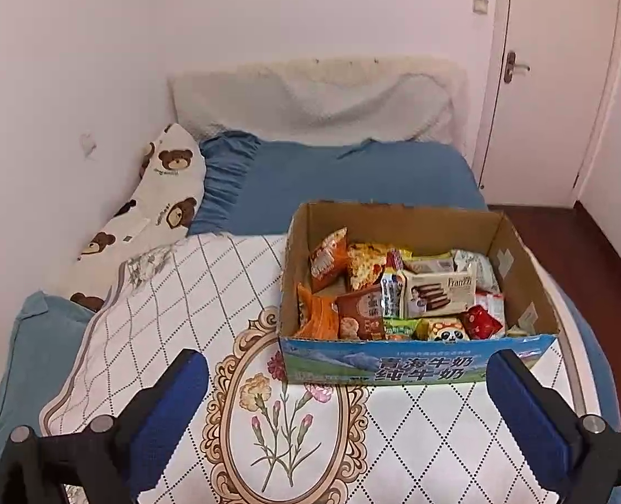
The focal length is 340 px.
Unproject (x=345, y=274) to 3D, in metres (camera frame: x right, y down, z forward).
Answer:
(0.053, 0.034, 0.508)

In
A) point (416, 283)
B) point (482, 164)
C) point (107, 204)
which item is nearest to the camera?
point (416, 283)

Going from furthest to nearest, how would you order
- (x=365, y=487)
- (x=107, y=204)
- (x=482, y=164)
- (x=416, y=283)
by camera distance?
(x=482, y=164), (x=107, y=204), (x=416, y=283), (x=365, y=487)

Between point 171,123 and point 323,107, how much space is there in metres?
0.78

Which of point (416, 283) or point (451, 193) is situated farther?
point (451, 193)

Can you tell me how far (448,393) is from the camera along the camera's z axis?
369mm

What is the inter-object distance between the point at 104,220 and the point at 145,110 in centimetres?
56.4

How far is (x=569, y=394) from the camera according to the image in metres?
0.33

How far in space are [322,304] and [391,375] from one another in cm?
12.9

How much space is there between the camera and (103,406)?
38.4 centimetres

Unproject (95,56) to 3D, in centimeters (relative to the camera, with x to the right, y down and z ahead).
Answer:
(-84.7, -73.4, 96.1)

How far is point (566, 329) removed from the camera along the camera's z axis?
392 millimetres

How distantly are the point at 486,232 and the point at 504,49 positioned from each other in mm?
1401

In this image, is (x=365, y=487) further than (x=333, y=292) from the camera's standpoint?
No

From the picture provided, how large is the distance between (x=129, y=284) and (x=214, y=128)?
1291 mm

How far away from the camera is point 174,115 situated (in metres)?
1.61

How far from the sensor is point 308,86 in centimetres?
151.8

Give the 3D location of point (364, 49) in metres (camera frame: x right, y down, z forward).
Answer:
(0.235, -0.965, 1.412)

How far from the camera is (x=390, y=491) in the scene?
0.983ft

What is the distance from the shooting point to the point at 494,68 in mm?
1345

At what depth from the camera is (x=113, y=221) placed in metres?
1.15

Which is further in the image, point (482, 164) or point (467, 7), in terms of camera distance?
point (482, 164)

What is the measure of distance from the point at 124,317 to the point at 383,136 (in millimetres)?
1474
